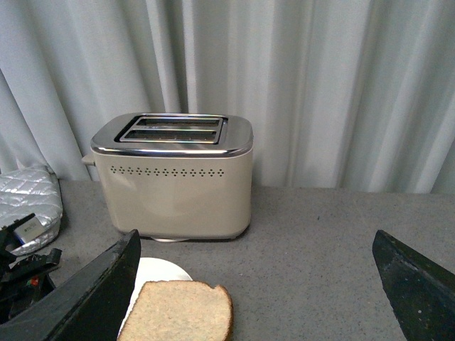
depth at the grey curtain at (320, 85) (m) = 0.548
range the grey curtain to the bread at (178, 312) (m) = 0.466
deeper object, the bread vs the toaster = toaster
